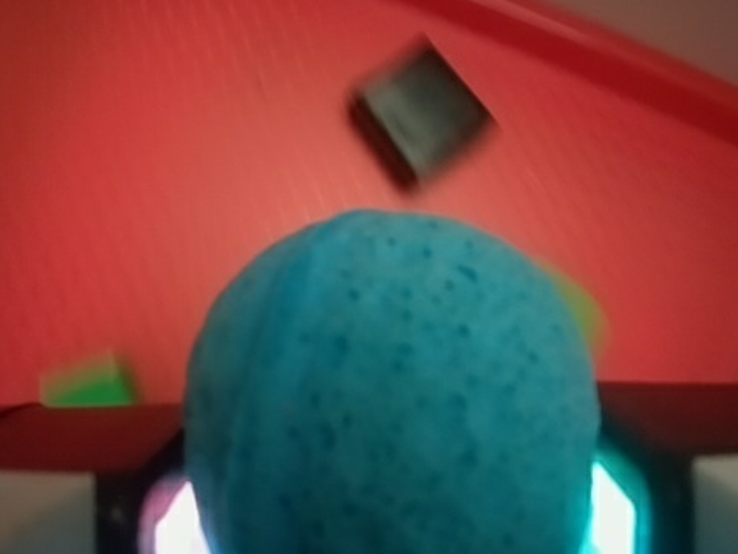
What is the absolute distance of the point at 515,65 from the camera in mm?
260

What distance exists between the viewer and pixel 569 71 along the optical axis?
26.4 cm

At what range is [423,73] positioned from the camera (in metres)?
0.239

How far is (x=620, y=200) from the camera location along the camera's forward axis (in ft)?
0.867
